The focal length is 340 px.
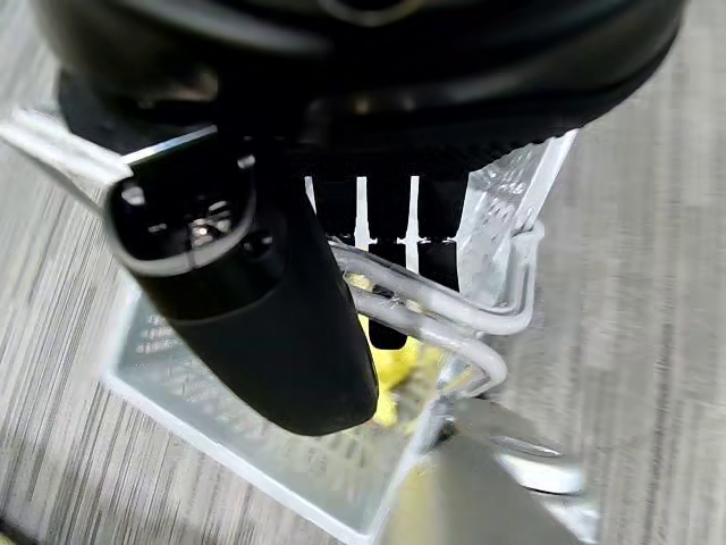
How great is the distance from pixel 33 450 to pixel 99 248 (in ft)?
1.596

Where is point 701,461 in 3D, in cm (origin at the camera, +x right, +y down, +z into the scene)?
(49.6, 26.0, 48.8)

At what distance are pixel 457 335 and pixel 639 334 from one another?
0.613 m

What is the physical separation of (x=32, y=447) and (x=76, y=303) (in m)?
0.341

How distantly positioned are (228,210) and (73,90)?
29 millimetres

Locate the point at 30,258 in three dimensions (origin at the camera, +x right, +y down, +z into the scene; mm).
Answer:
(-885, -67, 908)

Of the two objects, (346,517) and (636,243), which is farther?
(636,243)

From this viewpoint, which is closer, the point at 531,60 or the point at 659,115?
the point at 531,60

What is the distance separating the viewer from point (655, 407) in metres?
0.521

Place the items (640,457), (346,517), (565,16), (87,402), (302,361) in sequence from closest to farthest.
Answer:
(565,16), (302,361), (346,517), (640,457), (87,402)

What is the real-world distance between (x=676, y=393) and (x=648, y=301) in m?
0.145

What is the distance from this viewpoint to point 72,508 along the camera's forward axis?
717 mm

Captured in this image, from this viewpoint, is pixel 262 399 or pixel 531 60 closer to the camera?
pixel 531 60

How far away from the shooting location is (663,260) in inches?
22.38

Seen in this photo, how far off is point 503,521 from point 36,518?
1.042 meters

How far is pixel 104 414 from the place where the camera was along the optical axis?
74.7 cm

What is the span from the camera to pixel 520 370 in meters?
0.580

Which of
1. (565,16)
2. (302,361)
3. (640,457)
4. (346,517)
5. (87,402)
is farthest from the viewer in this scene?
(87,402)

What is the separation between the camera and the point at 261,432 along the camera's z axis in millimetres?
372

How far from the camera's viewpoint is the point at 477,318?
0.339 feet

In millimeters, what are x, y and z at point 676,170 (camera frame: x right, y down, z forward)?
(554, -198, 597)

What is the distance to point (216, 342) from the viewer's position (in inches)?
2.42

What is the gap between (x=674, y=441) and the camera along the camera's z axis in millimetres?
503
